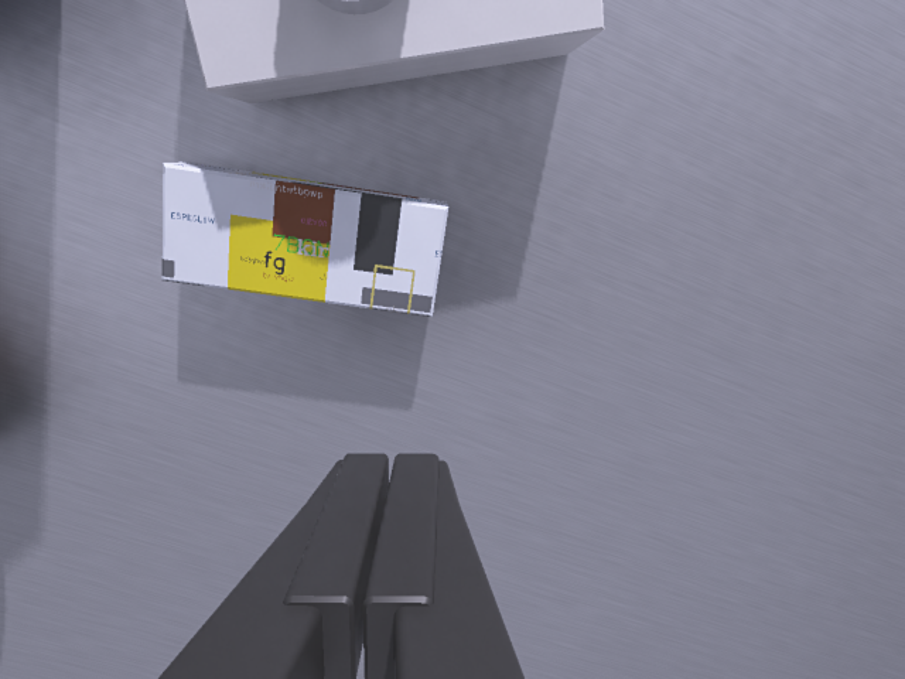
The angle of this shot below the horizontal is 72 deg.
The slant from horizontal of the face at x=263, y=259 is 0 deg.
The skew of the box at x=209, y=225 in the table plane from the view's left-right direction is 9 deg.
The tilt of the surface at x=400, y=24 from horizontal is 0 deg.
